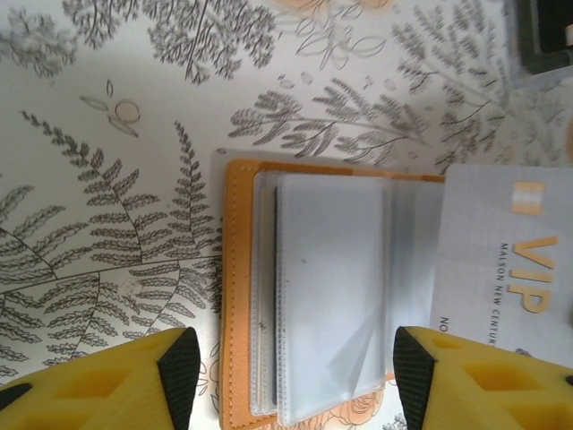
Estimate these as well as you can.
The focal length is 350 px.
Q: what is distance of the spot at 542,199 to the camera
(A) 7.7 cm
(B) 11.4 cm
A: B
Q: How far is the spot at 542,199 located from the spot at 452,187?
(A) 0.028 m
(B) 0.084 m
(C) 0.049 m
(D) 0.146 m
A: A
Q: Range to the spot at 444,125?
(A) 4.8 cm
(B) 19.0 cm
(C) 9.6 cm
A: B
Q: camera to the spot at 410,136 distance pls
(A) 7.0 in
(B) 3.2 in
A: A
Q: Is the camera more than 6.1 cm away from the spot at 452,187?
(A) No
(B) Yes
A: B
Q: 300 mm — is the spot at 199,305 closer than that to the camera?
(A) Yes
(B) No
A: A
